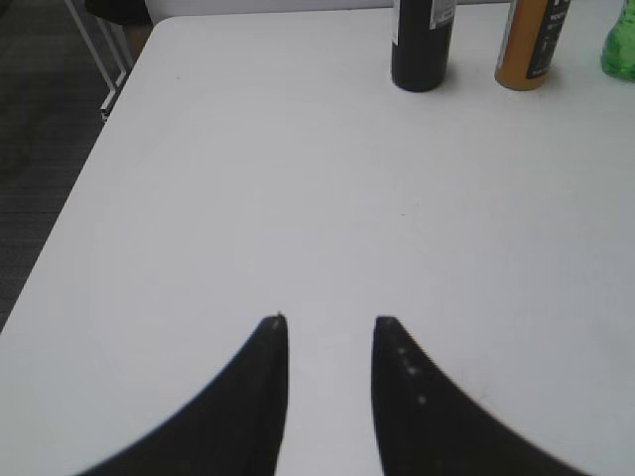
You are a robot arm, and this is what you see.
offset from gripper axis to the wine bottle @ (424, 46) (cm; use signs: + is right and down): [9.9, -6.4]
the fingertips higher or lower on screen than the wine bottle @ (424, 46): lower
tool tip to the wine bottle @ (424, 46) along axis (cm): 41.6
